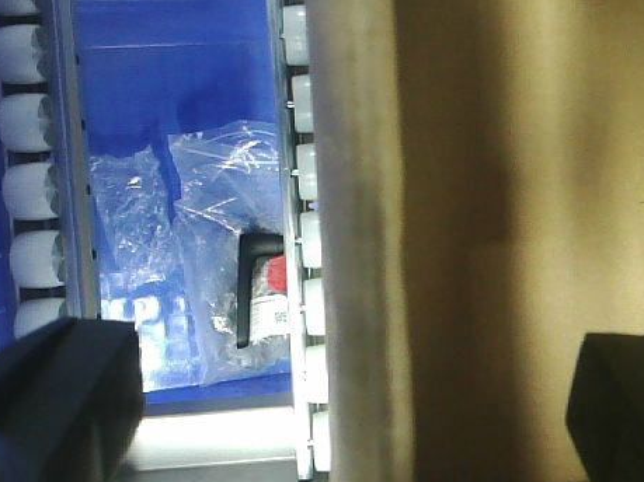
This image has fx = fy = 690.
Using depth, how far is the spot at pixel (94, 370) from the spot at pixel (24, 311)? (in millimetres) Answer in a sentence.
=> It's about 308 mm.
Distance, the spot at pixel (296, 202) to the spot at pixel (334, 185)? (in millimetres) Tell me briefly.
=> 299 mm or so.
Depth estimate for the spot at pixel (588, 313), please. (in millimetres) Tell me briefly.
=> Looks like 305 mm.
So how far away from us is the spot at pixel (94, 370) in this picture? (in millimetres) Tell me briefly.
=> Roughly 98 mm.
Measure the straight-line distance from the spot at pixel (585, 227) to the spot at pixel (347, 289). (in millimetres) Answer in a sentence.
=> That's roughly 260 mm.
